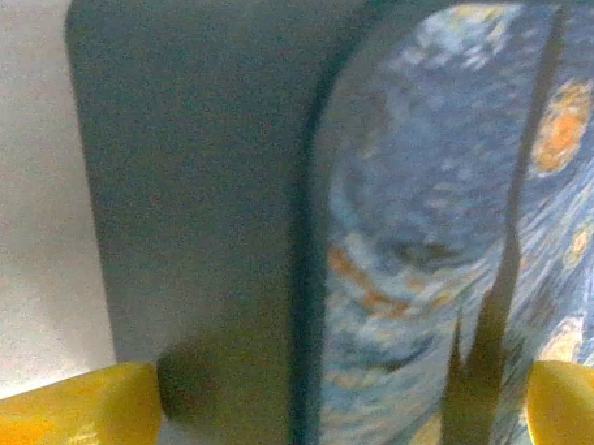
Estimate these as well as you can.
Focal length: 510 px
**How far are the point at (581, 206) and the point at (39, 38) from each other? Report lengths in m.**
~0.097 metres

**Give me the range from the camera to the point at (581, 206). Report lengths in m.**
~0.082 metres

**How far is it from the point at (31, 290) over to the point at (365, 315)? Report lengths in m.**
~0.078 metres

